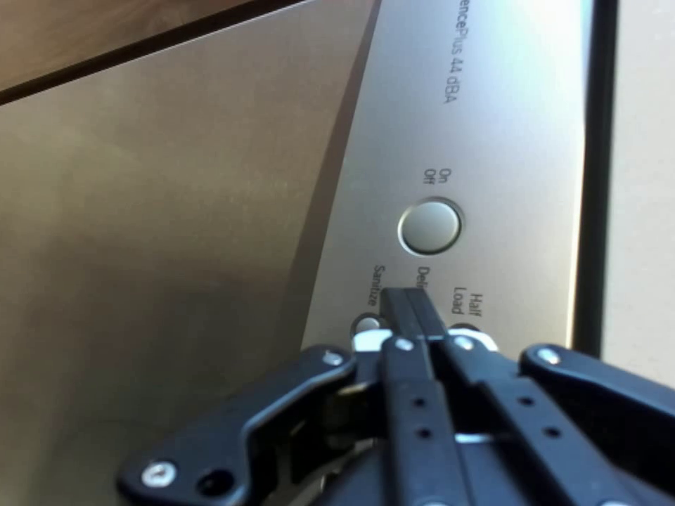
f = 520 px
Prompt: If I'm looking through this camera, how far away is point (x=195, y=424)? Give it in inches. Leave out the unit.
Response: 3.8

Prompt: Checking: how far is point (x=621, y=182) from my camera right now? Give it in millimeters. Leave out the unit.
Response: 170

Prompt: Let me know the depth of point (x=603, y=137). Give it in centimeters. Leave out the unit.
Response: 18.0

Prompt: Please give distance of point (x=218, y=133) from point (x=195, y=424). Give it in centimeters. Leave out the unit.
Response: 22.4

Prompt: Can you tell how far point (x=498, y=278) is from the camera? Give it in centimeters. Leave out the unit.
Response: 17.6

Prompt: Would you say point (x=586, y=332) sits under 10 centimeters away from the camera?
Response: Nope.

